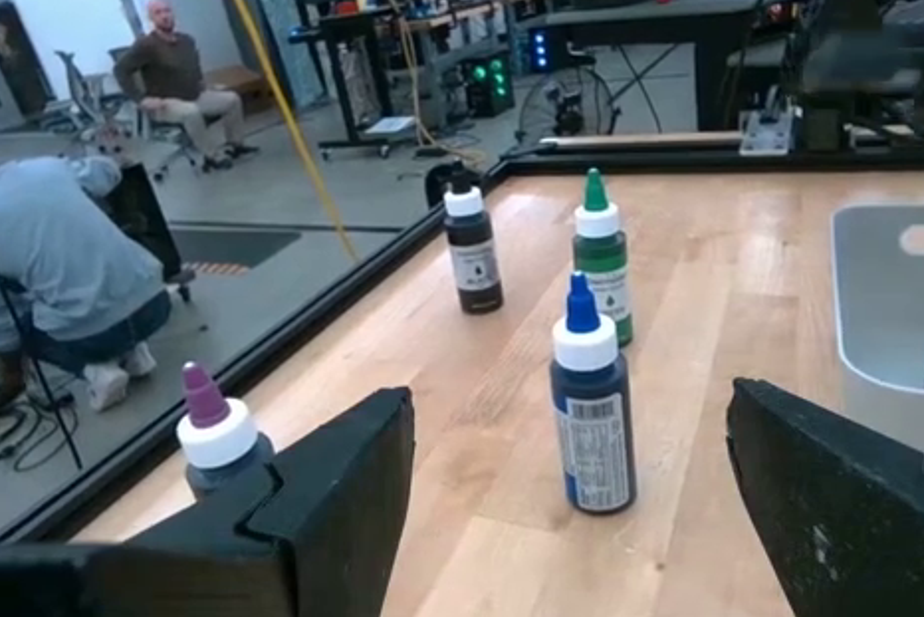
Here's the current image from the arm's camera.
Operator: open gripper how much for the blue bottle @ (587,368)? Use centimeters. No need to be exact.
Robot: About 3 cm.
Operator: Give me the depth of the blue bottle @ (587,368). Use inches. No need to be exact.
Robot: Approximately 11 in.
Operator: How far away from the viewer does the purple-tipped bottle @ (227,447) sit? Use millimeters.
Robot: 251 mm.
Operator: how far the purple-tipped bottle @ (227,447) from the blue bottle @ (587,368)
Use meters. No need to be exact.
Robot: The distance is about 0.15 m.
